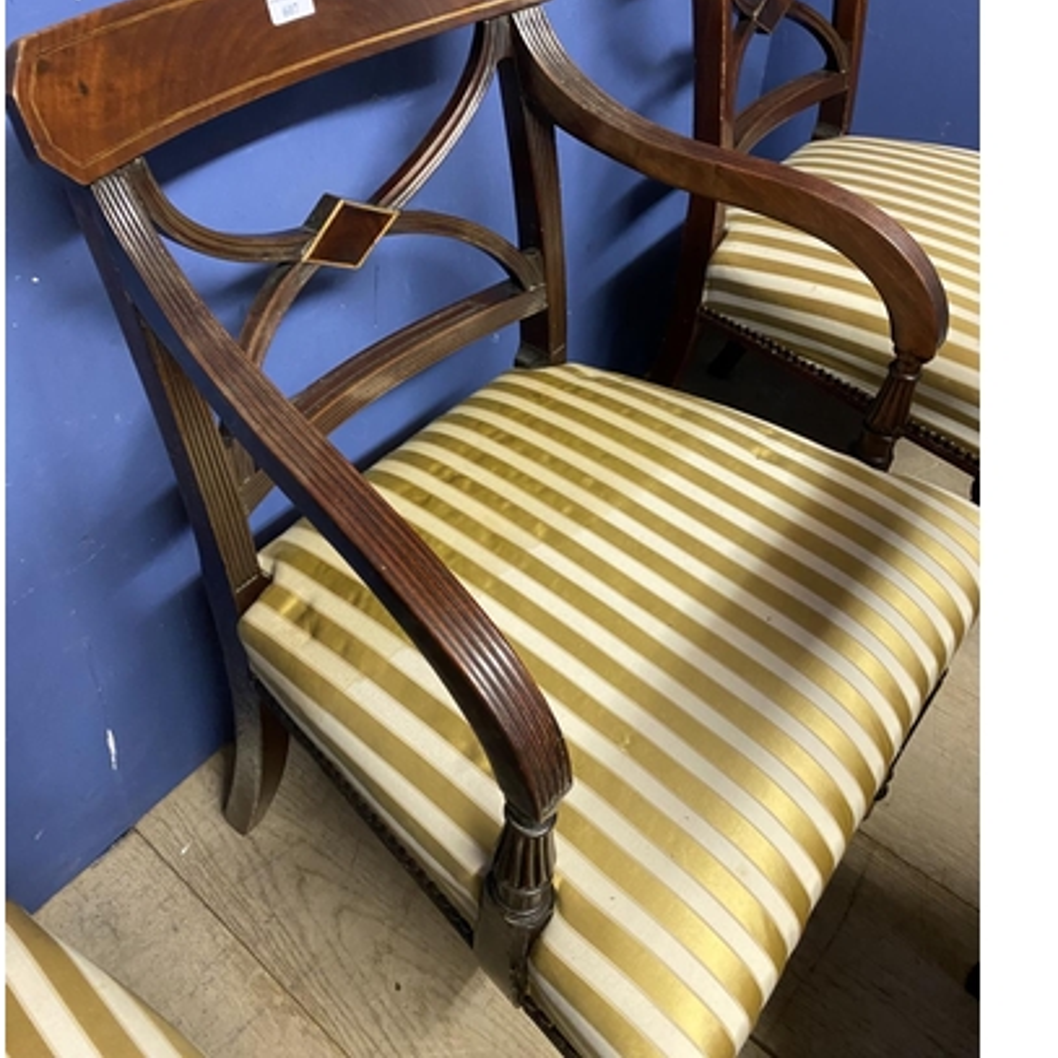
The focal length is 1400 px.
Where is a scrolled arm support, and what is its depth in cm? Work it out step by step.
Position in the image: (347, 518)
Opposite edges: (92, 191), (565, 794)
Size in pixels = √((565 - 92)² + (794 - 191)²) = 766 px
Physical size ≈ 48.6 cm
Depth = focal length · physical size / size in pixels = 1400 · 48.6 / 766 = 88.8 cm
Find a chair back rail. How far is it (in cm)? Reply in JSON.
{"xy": [274, 29], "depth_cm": 102.3}
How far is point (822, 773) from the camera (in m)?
1.036
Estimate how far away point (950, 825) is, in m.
1.515
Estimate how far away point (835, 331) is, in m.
1.479
